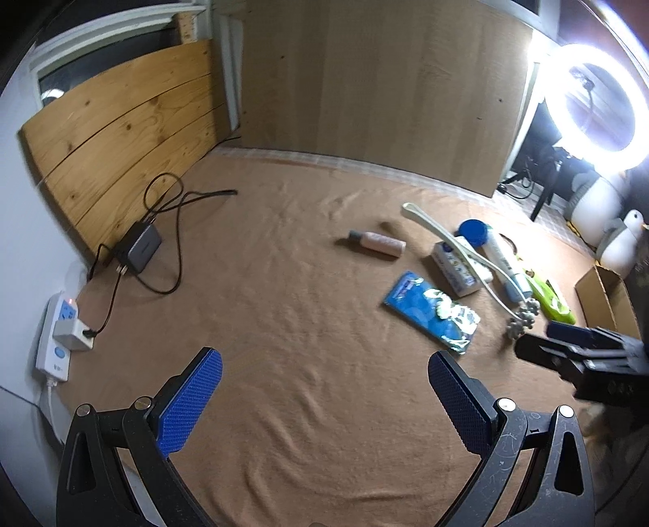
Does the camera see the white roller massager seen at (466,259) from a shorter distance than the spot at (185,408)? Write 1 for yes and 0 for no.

0

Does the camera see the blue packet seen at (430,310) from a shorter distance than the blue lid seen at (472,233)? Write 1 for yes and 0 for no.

1

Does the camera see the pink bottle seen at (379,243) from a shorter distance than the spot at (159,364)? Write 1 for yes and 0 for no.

0

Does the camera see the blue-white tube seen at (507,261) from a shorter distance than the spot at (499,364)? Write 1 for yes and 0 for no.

0

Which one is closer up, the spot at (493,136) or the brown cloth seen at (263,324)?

The brown cloth seen at (263,324).

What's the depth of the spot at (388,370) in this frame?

22.8 cm.

